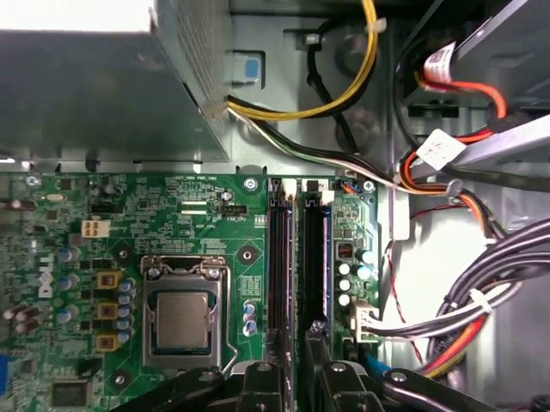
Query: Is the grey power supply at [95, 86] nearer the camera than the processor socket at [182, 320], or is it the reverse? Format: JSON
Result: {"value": "grey power supply"}
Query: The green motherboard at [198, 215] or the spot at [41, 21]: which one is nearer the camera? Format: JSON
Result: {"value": "spot at [41, 21]"}
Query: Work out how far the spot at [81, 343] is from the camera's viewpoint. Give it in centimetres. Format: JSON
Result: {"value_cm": 20.2}
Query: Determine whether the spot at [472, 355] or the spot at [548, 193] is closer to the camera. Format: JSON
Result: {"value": "spot at [548, 193]"}
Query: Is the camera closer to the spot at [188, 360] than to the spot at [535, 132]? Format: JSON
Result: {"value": false}
